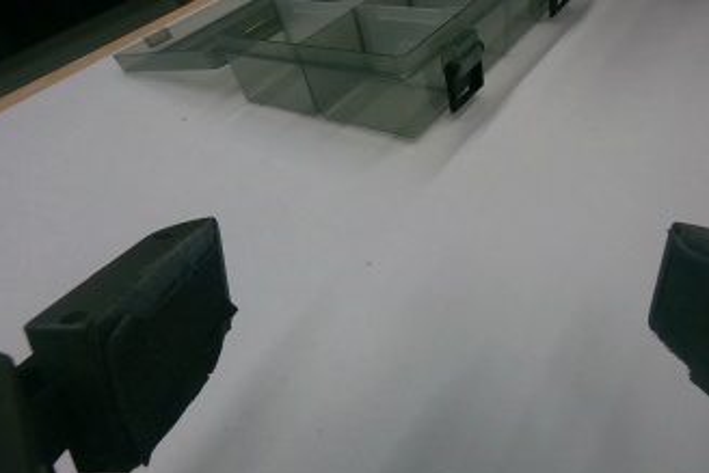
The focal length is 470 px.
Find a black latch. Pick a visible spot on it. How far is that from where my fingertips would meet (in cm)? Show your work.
Where the fingertips would meet: at (447, 267), depth ~ 11.2 cm
Black latch: at (461, 55), depth ~ 21.3 cm
Forward = object depth - fingertip depth = 21.3 - 11.2 = 10.1 cm
Right of the fingertips ~ 1.5 cm
Down from the fingertips ~ -9.5 cm
Straight-line distance = sqrt(forward**2 + right**2 + down**2) = sqrt(10.1**2 + 1.5**2 + (-9.5)**2) = 13.9 cm
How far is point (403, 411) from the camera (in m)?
0.134
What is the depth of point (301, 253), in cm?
18.6
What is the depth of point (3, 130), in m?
0.315
